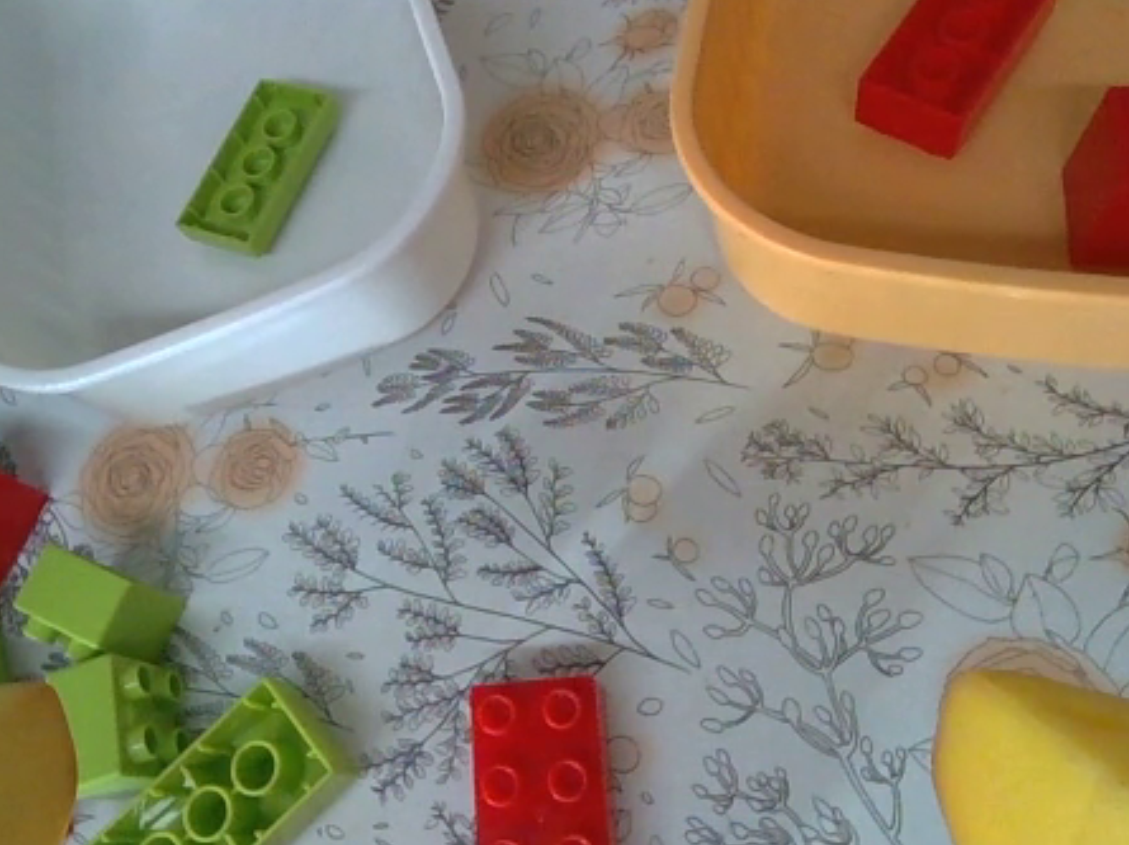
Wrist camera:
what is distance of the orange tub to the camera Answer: About 22 cm
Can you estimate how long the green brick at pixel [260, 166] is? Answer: About 7 cm
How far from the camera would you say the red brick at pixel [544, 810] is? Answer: About 23 cm
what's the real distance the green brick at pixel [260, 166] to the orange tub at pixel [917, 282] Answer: About 22 cm
